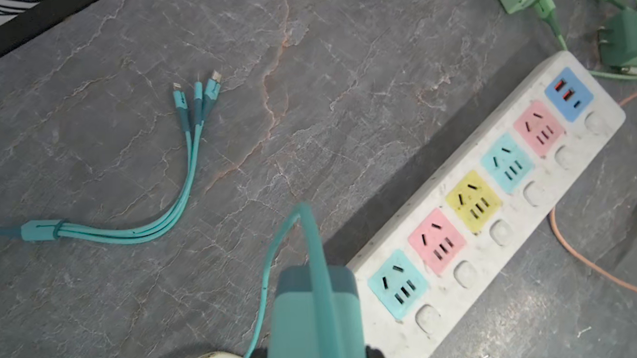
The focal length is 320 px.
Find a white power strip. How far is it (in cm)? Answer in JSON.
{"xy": [432, 259], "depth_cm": 23.7}
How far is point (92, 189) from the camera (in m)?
0.246
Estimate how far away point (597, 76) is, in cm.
31.4
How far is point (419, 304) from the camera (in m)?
0.232
